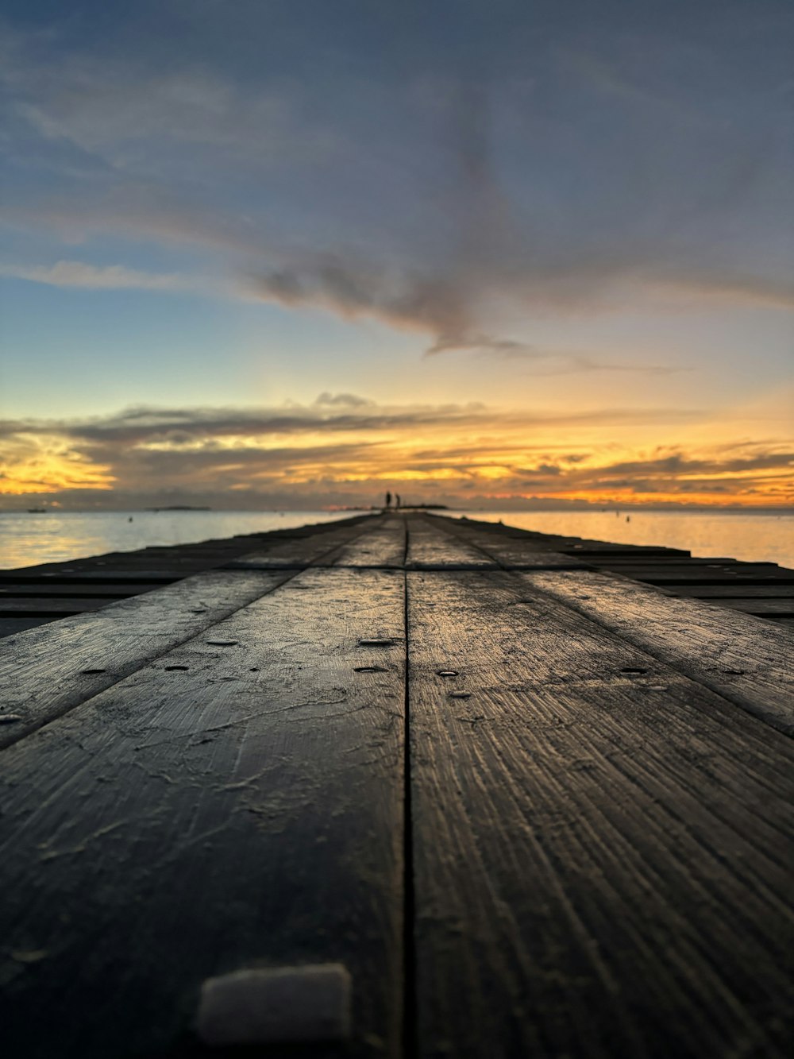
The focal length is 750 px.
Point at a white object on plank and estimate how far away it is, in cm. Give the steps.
Position in the image: (276, 1005)
Endpoints: (198, 1013), (349, 999)
Span in the image = sqrt((349 - 198)^2 + (1013 - 999)^2) = 152 px
Physical span ≈ 3.0 cm
Depth = focal length * physical span / span in the image = 750 * 3.0 / 152 = 14.8 cm
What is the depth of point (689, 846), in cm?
17.8
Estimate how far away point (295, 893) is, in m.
0.167
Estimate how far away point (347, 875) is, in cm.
17.0
